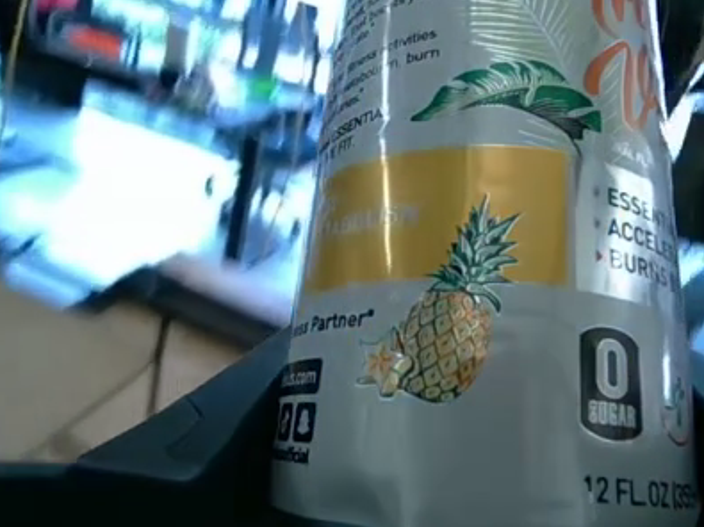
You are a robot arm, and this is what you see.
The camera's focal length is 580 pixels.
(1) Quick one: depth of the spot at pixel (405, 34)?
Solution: 8 cm
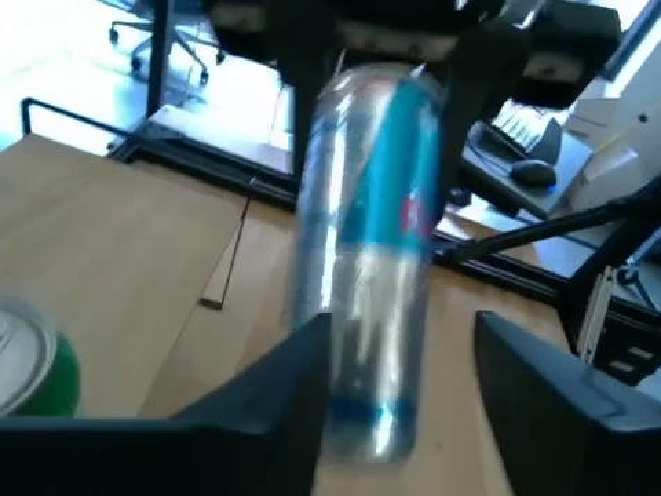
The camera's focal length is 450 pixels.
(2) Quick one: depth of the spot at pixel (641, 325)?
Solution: 74 cm
